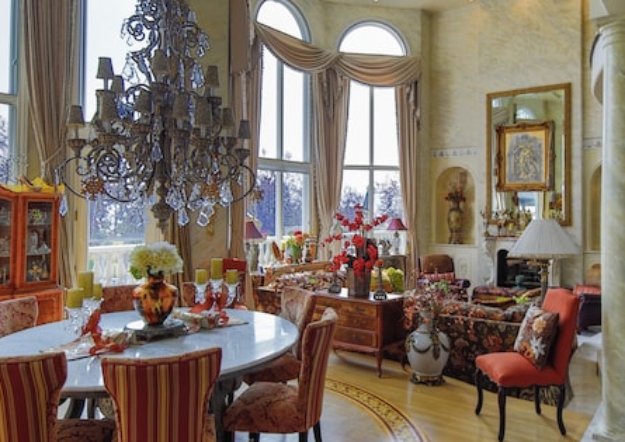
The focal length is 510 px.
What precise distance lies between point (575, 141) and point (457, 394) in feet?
20.9

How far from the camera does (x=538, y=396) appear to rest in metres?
3.83

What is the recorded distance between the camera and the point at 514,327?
4.13m

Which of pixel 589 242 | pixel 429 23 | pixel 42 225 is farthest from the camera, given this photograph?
pixel 429 23

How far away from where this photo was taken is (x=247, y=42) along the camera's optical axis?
701 cm

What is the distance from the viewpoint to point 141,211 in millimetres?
6587

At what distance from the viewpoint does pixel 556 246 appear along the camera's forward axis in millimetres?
4083

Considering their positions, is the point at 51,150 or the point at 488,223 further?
the point at 488,223

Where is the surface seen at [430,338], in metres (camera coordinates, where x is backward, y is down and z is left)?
(-4.45, 1.06, -1.06)

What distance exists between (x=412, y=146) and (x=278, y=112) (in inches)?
111

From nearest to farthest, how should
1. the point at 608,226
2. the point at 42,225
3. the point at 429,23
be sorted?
the point at 608,226 → the point at 42,225 → the point at 429,23

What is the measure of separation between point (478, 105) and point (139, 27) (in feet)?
24.4

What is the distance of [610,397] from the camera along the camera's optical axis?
3.31 m

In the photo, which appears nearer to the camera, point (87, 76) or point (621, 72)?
point (621, 72)

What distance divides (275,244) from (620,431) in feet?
18.1

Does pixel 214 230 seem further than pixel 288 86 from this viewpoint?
No

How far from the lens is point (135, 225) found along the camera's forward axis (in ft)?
21.5

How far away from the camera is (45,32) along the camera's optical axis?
587 cm

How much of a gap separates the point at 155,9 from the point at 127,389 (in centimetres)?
286

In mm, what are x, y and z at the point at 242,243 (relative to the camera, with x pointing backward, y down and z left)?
(-7140, 319, 963)

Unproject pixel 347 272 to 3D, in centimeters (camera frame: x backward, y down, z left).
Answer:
(-515, 53, -37)

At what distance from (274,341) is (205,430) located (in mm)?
671

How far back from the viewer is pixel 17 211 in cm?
523
